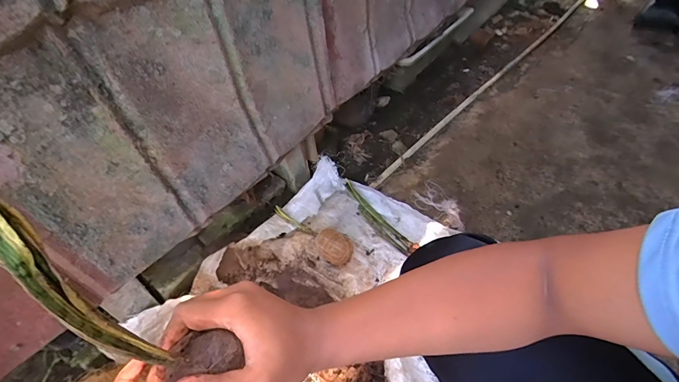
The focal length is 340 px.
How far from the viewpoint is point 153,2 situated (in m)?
0.471

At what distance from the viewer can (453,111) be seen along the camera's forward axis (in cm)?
121.8

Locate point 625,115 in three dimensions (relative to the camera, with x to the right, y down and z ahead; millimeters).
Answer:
(924, -245, 1115)

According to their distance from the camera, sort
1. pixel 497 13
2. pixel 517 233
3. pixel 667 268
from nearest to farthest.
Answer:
pixel 667 268, pixel 517 233, pixel 497 13

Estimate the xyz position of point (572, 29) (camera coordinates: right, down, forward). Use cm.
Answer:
(101.2, -70.2, 149.6)

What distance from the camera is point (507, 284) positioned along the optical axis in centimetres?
31.5

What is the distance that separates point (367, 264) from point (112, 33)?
2.218 ft

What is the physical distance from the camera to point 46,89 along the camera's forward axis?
41.6 centimetres

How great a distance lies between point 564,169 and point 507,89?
422mm

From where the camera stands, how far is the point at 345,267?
0.861 m

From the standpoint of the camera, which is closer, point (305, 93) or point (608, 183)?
point (305, 93)

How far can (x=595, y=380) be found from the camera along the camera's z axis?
1.225 ft

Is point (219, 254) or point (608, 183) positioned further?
point (608, 183)

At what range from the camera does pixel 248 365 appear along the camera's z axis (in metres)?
0.263

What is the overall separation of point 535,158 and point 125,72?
1040 mm

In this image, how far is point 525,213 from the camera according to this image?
0.918 meters

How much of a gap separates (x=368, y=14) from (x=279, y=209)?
0.549 meters

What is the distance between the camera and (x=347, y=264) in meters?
0.874

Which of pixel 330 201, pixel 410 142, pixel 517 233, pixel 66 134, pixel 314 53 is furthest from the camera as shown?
pixel 410 142

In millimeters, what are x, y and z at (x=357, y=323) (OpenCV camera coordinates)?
(16, 123, 320)

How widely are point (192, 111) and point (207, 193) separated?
155mm

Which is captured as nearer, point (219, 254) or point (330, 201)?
point (219, 254)

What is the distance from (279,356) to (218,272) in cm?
58.1
